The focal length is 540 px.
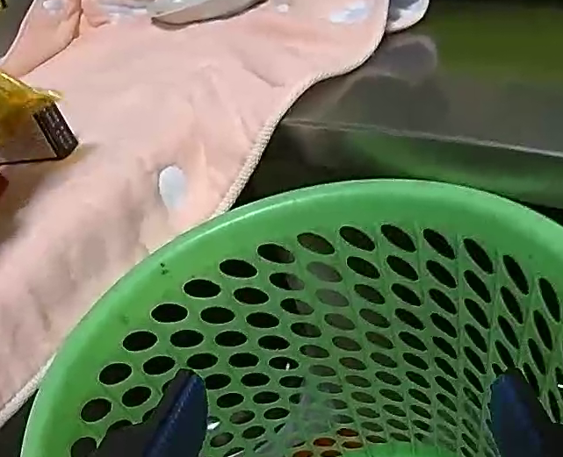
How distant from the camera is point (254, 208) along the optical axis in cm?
30.0

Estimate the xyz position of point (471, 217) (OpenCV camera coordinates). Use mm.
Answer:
(92, -6, 252)

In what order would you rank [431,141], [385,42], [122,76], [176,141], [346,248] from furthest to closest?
1. [122,76]
2. [385,42]
3. [176,141]
4. [346,248]
5. [431,141]

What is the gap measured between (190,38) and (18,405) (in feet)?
1.211

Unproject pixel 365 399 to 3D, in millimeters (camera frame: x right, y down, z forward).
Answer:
(59, 123, 371)

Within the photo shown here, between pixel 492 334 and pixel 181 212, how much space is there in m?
0.195

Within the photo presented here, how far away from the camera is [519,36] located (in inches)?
13.24

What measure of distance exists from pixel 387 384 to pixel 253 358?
0.096m

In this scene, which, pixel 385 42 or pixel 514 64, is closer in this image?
pixel 514 64

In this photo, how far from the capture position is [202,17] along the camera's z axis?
1.818 feet

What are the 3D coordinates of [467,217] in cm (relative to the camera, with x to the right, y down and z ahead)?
(9.1, -0.5, 25.5)

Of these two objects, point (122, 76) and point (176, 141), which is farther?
point (122, 76)

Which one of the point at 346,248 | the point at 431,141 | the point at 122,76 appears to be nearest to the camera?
the point at 431,141

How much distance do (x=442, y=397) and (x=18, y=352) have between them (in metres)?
0.270

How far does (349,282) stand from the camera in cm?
31.4

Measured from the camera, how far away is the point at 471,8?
1.319ft

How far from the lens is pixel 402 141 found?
27.3 centimetres

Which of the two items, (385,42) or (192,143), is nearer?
(192,143)

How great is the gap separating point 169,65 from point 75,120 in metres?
0.092

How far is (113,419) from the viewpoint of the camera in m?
0.260

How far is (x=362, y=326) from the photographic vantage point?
331 mm

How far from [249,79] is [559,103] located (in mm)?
201

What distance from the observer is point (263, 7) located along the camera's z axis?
550 millimetres
